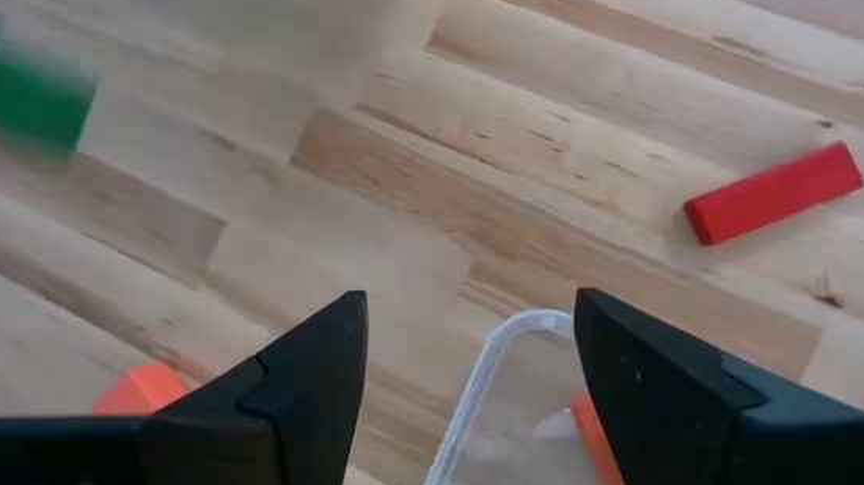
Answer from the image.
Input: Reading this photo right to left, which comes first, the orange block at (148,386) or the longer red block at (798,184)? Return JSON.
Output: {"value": "the longer red block"}
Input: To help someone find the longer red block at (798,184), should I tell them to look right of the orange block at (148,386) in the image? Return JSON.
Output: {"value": "yes"}
